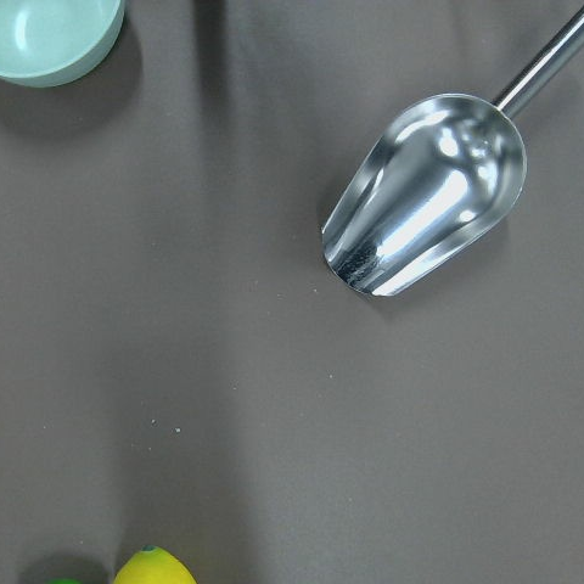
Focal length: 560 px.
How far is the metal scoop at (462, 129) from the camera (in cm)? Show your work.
Actual size ≈ 8.6 cm
Edges: (430, 97), (521, 189)
Size in the image = sqrt((521 - 430)^2 + (189 - 97)^2) = 129 px
Depth = focal length * actual size / size in the image = 560 * 8.6 / 129 = 37.3 cm
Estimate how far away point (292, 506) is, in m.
0.399
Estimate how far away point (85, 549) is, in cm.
40.8
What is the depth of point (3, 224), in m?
0.435
